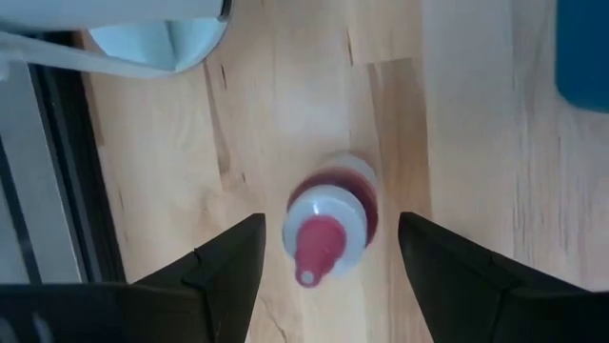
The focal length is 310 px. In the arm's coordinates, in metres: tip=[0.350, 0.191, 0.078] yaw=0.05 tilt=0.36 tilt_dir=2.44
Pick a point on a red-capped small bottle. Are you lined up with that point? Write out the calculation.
Red-capped small bottle: pixel (328, 224)
Where the gripper would land: (335, 228)
Gap right in the picture ≈ 0.000 m
Gap up in the picture ≈ 0.005 m
Picture right, in the arm's axes = (cos(yaw), sin(yaw)) = (cos(0.05), sin(0.05)) = (0.999, 0.050)
Picture up, in the arm's axes = (-sin(yaw), cos(yaw)) = (-0.050, 0.999)
Move = gap right × picture right + gap up × picture up = 0.000 × (0.999, 0.050) + 0.005 × (-0.050, 0.999) = (0.000, 0.005) m
Target = tip + move = (0.350, 0.191) + (0.000, 0.005) = (0.350, 0.196) m
Length of the move = √(0.000² + 0.005²) = 0.005 m
Lined up (within 0.02 m)? 0.005 < 0.02, so yes
